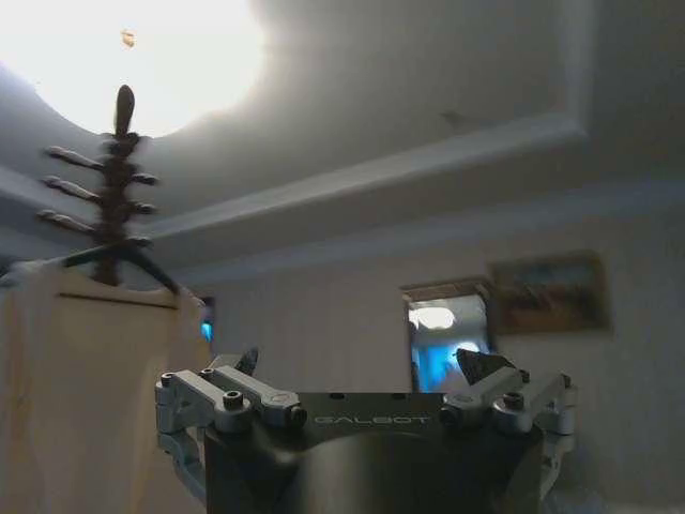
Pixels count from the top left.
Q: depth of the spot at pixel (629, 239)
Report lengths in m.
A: roughly 2.984 metres
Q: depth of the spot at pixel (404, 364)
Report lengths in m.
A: roughly 3.511 metres
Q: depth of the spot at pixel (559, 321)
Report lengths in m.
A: roughly 3.058 metres
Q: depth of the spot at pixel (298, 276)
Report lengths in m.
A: roughly 4.213 metres
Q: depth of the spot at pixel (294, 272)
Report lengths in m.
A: roughly 4.249 metres
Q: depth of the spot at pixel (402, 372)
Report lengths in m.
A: roughly 3.500 metres
